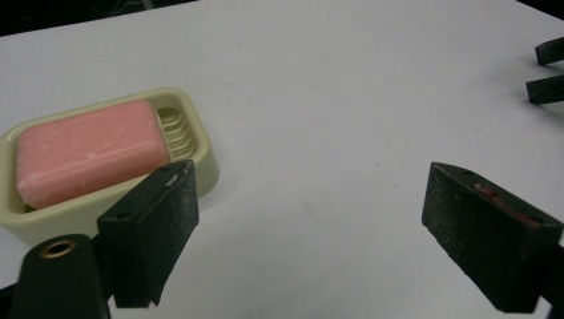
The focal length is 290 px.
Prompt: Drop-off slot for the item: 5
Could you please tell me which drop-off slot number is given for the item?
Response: Slot 5

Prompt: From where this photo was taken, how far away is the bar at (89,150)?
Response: 166 millimeters

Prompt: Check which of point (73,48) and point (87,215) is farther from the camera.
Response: point (73,48)

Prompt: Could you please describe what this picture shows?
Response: A pink bar of soap sits in a cream-coloured dish on a white surface, with dark gripper fingers in the foreground and two more dark pieces at the right edge.

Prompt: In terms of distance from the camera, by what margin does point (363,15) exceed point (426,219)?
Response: 288 millimeters

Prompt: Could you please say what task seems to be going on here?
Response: The gripper seems to be handling a bar of soap and its dish, perhaps putting the soap in or taking it out.

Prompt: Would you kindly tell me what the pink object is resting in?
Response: The pink bar of soap is resting in a cream-coloured soap dish.

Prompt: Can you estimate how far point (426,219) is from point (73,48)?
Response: 362 millimeters

